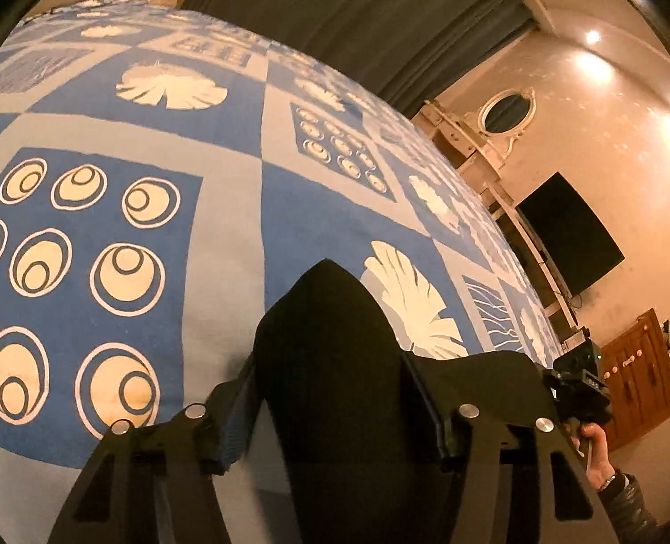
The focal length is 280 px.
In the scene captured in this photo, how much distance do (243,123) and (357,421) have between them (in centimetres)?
25.6

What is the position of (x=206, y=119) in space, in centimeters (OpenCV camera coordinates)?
(-11.0, -13.4, 19.2)

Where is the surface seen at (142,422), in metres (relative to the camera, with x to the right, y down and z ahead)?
(-0.065, 0.049, 0.064)

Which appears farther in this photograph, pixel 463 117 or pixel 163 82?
pixel 463 117

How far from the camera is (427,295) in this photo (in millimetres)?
234

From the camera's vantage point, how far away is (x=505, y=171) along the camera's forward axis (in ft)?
7.05

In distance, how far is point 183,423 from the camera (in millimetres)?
59

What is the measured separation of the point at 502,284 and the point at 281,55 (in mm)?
861

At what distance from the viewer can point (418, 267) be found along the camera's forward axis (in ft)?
0.83

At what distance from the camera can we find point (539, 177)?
5.985ft

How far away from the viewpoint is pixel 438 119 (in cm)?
248.0

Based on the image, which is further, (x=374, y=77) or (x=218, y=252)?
(x=374, y=77)

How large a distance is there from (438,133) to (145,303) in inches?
120.47

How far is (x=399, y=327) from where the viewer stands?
179mm

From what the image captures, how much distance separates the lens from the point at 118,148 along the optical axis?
119mm

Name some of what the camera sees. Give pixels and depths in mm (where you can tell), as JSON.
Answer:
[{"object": "printed woven bedspread", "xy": [221, 275], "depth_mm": 121}, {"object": "dark screen", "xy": [570, 239]}, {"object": "blue patterned bedspread", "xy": [221, 123], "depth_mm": 202}]

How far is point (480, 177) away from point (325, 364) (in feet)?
8.56

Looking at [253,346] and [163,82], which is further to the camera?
[163,82]
